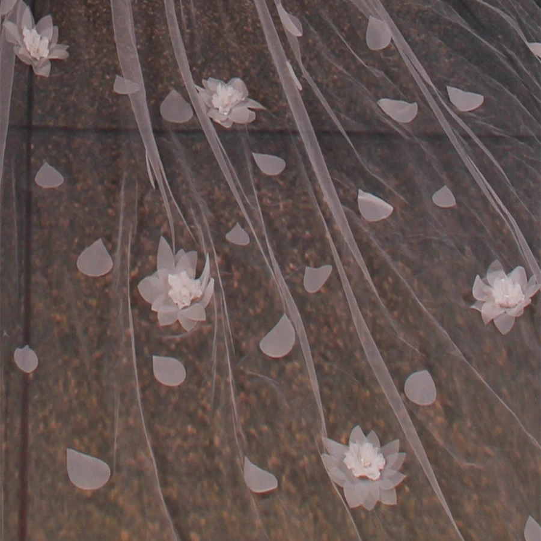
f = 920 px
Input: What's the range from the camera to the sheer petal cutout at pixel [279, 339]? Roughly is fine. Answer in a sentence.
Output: In this image, the depth of the sheer petal cutout at pixel [279, 339] is roughly 815 millimetres.
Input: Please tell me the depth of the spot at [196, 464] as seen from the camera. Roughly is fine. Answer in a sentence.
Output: The spot at [196, 464] has a depth from the camera of 781 millimetres.
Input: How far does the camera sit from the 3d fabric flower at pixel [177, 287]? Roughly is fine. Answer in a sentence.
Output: The 3d fabric flower at pixel [177, 287] sits 814 millimetres from the camera.
